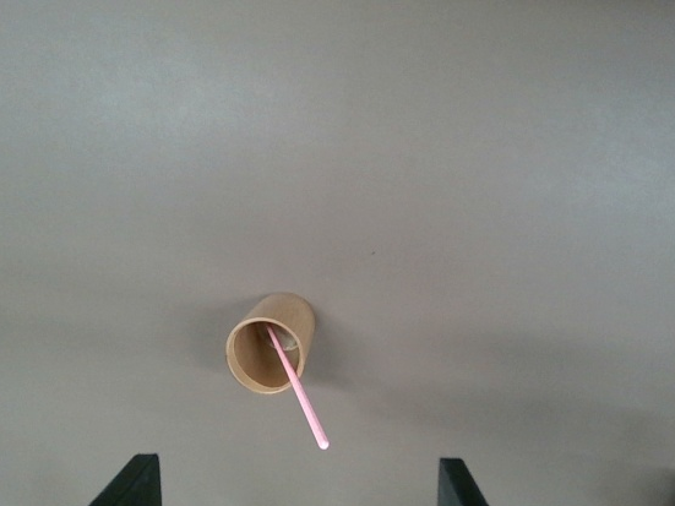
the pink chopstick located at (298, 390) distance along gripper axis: 11.5 in
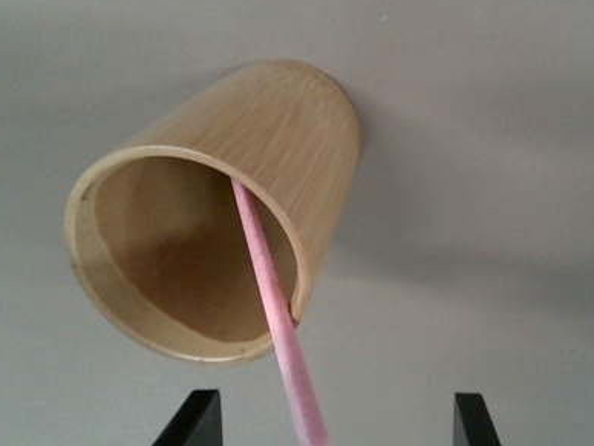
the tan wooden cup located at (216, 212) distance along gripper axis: 4.3 in
